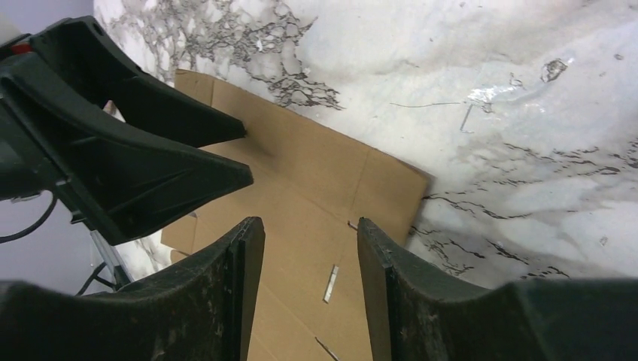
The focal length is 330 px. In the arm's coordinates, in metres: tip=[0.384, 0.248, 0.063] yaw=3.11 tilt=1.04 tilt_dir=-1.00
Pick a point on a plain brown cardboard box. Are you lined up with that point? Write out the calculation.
Plain brown cardboard box: at (329, 182)
Spot straight below the gripper: (370, 210)
Gap right in the picture: about -0.030 m
Gap up in the picture: about 0.015 m
Picture right, in the arm's axes = (cos(yaw), sin(yaw)) = (cos(3.11), sin(3.11)) = (-1.000, 0.032)
Picture up, in the arm's axes = (-sin(yaw), cos(yaw)) = (-0.032, -1.000)
Move = gap right * picture right + gap up * picture up = -0.030 * (-1.000, 0.032) + 0.015 * (-0.032, -1.000) = (0.030, -0.016) m
Goal = tip + move = (0.384, 0.248) + (0.030, -0.016) = (0.414, 0.232) m
Length of the move = sqrt(0.030^2 + (-0.016)^2) = 0.034 m
Lined up (within 0.02 m)? 0.034 >= 0.02, so no
